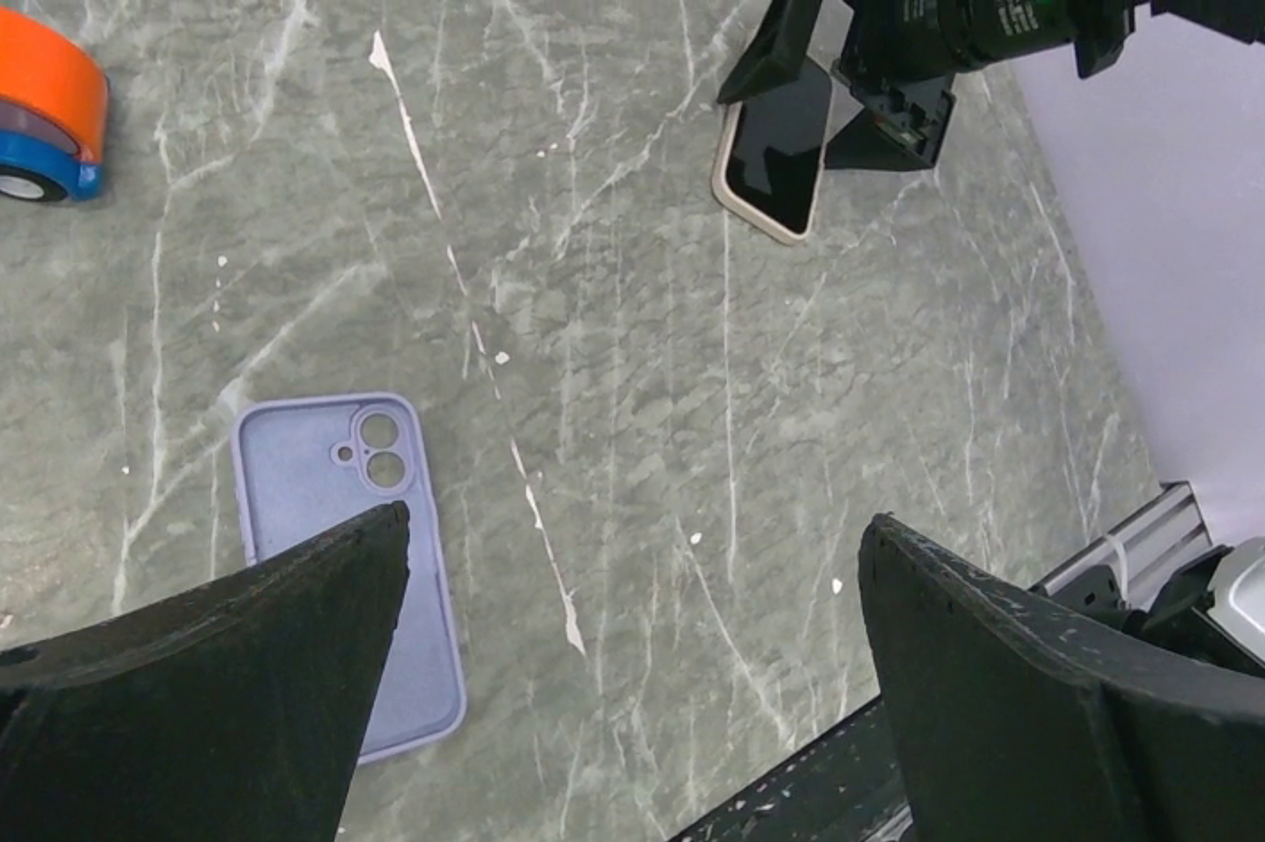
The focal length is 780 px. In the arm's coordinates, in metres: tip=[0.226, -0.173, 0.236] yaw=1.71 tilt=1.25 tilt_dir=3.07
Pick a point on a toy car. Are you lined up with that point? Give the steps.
Toy car: at (4, 84)
Where the gripper would land if it went straight down: (369, 601)
Error right in the image ≈ -0.149 m
Error up in the image ≈ 0.155 m
Image right, in the arm's axes = (cos(yaw), sin(yaw)) = (cos(1.71), sin(1.71)) = (-0.139, 0.990)
Image up, in the arm's axes = (-sin(yaw), cos(yaw)) = (-0.990, -0.139)
Move = error right · image right + error up · image up = -0.149 · (-0.139, 0.990) + 0.155 · (-0.990, -0.139) = (-0.133, -0.169) m
Target = tip + move = (0.226, -0.173) + (-0.133, -0.169) = (0.093, -0.342) m
Distance to move = √((-0.133)² + (-0.169)²) = 0.215 m
Lined up (within 0.02 m)? 0.215 ≥ 0.02, so no
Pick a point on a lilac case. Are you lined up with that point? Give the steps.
Lilac case: at (305, 451)
Where the gripper would land if it went straight down: (369, 601)
Error right in the image ≈ -0.035 m
Error up in the image ≈ 0.060 m
Image right, in the arm's axes = (cos(yaw), sin(yaw)) = (cos(1.71), sin(1.71)) = (-0.139, 0.990)
Image up, in the arm's axes = (-sin(yaw), cos(yaw)) = (-0.990, -0.139)
Move = error right · image right + error up · image up = -0.035 · (-0.139, 0.990) + 0.060 · (-0.990, -0.139) = (-0.055, -0.043) m
Target = tip + move = (0.226, -0.173) + (-0.055, -0.043) = (0.171, -0.216) m
Distance to move = √((-0.055)² + (-0.043)²) = 0.070 m
Lined up (within 0.02 m)? 0.070 ≥ 0.02, so no
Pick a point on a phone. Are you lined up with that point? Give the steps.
Phone: at (768, 170)
Where the gripper would land if it went straight down: (369, 601)
Error right in the image ≈ 0.211 m
Error up in the image ≈ 0.288 m
Image right, in the arm's axes = (cos(yaw), sin(yaw)) = (cos(1.71), sin(1.71)) = (-0.139, 0.990)
Image up, in the arm's axes = (-sin(yaw), cos(yaw)) = (-0.990, -0.139)
Move = error right · image right + error up · image up = 0.211 · (-0.139, 0.990) + 0.288 · (-0.990, -0.139) = (-0.314, 0.169) m
Target = tip + move = (0.226, -0.173) + (-0.314, 0.169) = (-0.088, -0.004) m
Distance to move = √((-0.314)² + 0.169²) = 0.357 m
Lined up (within 0.02 m)? 0.357 ≥ 0.02, so no
